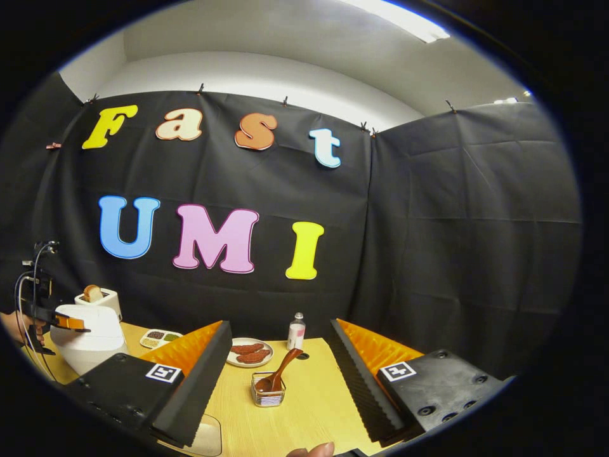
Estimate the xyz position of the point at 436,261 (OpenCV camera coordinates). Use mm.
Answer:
(606, 163, 767)

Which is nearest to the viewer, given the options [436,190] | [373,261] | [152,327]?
[152,327]

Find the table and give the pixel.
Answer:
(310,412)

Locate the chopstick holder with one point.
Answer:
[268,395]

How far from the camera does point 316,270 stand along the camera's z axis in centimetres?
96.8

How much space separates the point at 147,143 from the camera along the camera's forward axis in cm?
64.0

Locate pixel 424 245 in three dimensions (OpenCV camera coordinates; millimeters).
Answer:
(571, 85, 841)

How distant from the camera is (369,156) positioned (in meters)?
1.244

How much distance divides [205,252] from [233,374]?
22.00 inches

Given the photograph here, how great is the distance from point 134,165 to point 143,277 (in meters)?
0.566

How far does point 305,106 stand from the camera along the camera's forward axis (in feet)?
3.713

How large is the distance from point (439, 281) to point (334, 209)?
0.664 metres

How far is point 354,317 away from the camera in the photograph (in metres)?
0.989

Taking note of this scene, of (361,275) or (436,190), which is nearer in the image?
(436,190)

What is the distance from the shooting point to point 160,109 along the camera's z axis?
655mm

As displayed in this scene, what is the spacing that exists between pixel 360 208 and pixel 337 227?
211mm

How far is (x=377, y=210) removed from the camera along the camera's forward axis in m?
1.114

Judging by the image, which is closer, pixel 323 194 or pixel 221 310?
pixel 221 310

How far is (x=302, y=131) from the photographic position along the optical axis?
1035mm
